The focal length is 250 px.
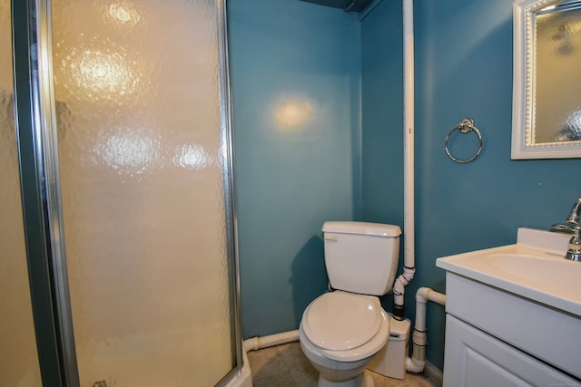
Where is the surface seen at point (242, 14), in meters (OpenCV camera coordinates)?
(-0.29, -1.08, 1.50)

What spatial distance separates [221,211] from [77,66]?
70 cm

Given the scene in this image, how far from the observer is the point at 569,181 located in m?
0.82

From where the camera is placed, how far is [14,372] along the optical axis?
741 millimetres

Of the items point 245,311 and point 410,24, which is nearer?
point 410,24

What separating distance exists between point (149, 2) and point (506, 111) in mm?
1409

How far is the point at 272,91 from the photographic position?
62.4 inches

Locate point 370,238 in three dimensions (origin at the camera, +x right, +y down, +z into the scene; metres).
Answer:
(0.44, 0.25, 1.36)

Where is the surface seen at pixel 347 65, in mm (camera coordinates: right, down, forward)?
(396, -892, 1742)

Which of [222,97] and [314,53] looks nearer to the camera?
[222,97]

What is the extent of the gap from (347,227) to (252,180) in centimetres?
64

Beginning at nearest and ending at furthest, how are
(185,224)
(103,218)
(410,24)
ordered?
1. (103,218)
2. (185,224)
3. (410,24)

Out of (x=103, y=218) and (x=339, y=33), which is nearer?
(x=103, y=218)

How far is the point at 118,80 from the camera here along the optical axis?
0.85 meters

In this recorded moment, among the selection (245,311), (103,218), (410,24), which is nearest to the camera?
(103,218)

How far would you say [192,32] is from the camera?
1.04 m

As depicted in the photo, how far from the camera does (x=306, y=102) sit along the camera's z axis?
1.66 meters

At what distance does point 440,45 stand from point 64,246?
1.70 meters

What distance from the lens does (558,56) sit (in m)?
0.83

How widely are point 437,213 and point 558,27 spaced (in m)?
0.81

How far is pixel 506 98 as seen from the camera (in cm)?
97

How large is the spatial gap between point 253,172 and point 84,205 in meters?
0.89

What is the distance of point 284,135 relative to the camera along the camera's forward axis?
163 cm
